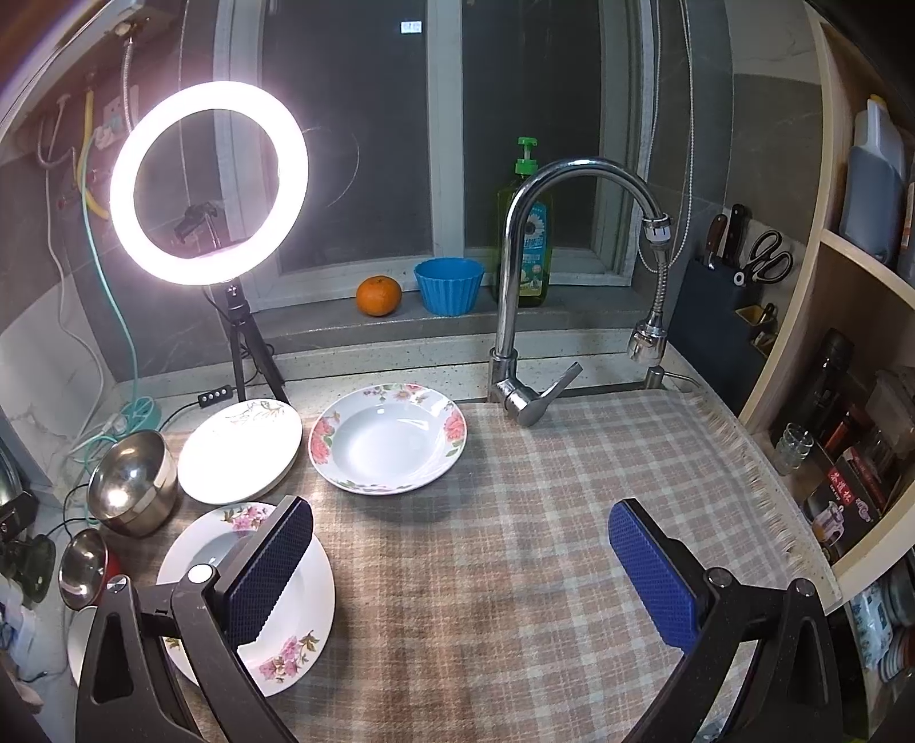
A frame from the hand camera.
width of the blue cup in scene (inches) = 3.7
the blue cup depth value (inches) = 19.9
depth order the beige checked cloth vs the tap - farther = tap
